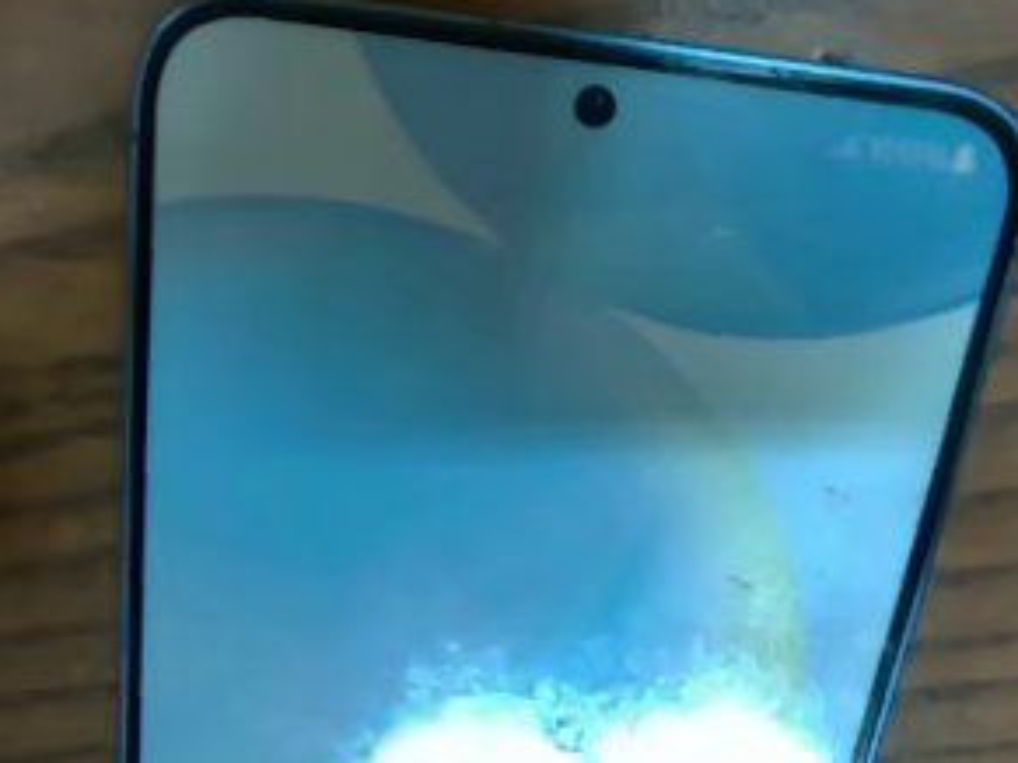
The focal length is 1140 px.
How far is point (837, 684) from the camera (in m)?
0.112
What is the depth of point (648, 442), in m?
0.103
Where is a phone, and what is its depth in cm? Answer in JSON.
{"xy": [571, 278], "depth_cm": 9.8}
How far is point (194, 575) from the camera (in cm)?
10.8
